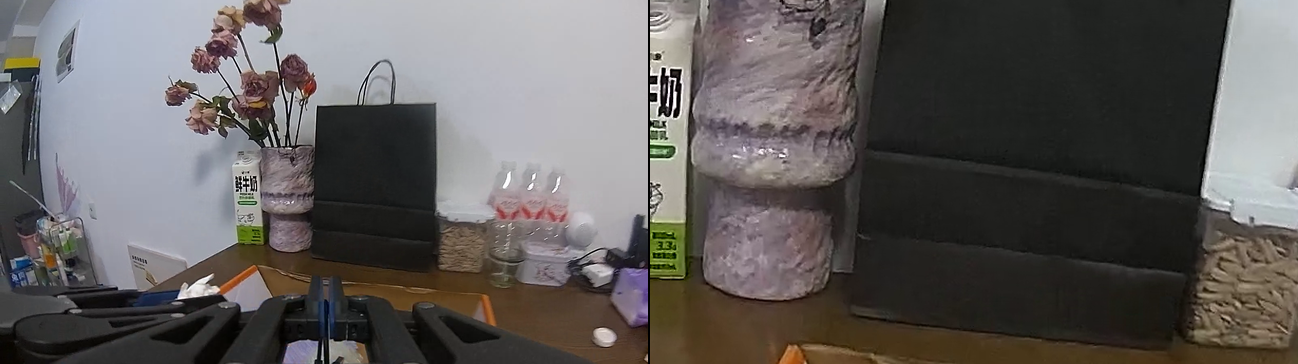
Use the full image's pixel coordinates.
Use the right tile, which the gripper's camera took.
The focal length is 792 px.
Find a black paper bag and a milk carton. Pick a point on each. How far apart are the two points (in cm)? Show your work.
Black paper bag: at (1045, 146), depth ≈ 58.5 cm
Milk carton: at (651, 146), depth ≈ 56.7 cm
Difference in the image plane ≈ 31.8 cm
Depth difference = 58.5 − 56.7 = 1.8 cm
Distance = √(difference in the image plane² + depth difference²) = √(31.8² + 1.8²) = 31.9 cm
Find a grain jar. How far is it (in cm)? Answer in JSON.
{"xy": [1250, 272], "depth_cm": 63.1}
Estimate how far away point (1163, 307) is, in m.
0.623
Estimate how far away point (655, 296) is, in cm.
57.1
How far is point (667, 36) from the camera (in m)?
0.548
